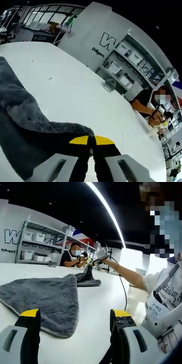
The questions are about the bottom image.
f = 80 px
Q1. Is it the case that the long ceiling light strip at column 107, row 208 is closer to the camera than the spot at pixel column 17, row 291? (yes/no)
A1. No

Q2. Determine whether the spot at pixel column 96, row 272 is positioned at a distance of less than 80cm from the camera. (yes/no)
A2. No

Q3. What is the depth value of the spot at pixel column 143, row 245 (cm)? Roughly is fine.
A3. 437cm

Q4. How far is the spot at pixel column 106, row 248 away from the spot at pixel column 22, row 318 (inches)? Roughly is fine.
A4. 88in

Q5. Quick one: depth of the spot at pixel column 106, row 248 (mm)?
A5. 2115mm

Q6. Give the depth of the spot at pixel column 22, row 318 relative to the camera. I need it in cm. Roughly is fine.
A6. 6cm

